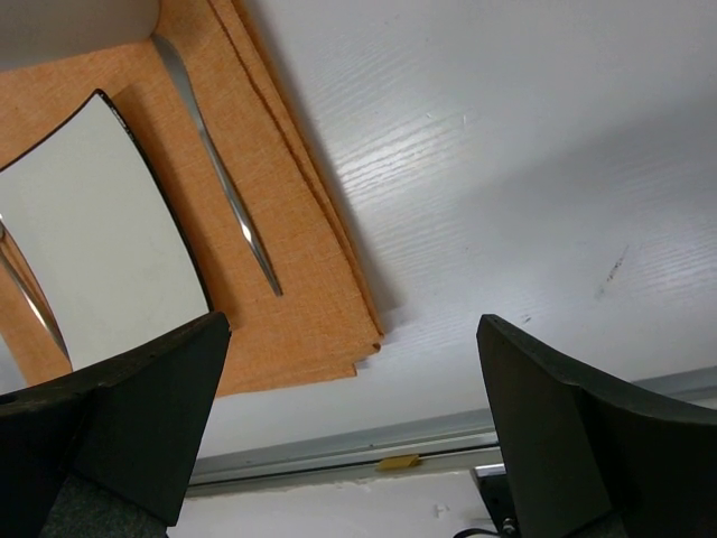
Which is at a greater distance from the camera, the placemat near (303, 280) or the plate near (101, 235)? Reply in plain English.
Comparing the placemat near (303, 280) with the plate near (101, 235), the object at greater depth is the plate.
Find the distance between the knife near (225, 179) and the camera. Reply in plain English.
In camera coordinates, the knife near (225, 179) has a depth of 13.2 inches.
How far is pixel (511, 33) located from the plate near (101, 235)? Reply in plain English.
The distance from pixel (511, 33) to the plate near (101, 235) is 14.5 inches.
is pixel (336, 389) further away than 20 inches from cam
nope
What is the Euclidean distance between the knife near (225, 179) and the placemat near (303, 280)? Reply in plain English.
A string stretched from the knife near (225, 179) to the placemat near (303, 280) would measure 3.8 inches.
So how far away from us is pixel (530, 464) in this picture? Reply in plain English.
The z-distance from the camera to pixel (530, 464) is 4.0 inches.
